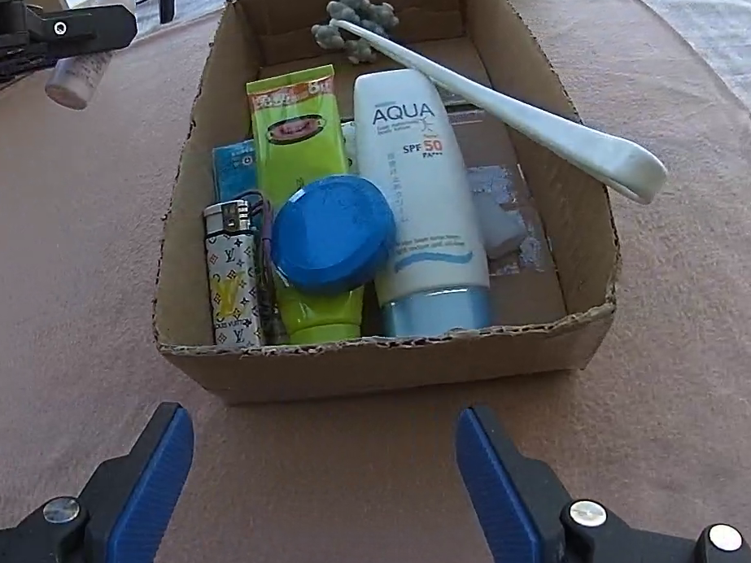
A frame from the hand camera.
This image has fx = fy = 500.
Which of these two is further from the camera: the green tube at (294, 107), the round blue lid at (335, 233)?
The green tube.

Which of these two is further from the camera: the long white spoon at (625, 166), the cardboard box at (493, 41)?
The cardboard box.

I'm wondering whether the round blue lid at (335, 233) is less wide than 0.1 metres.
Yes.

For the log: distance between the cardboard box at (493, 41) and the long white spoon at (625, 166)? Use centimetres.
17.0 centimetres.

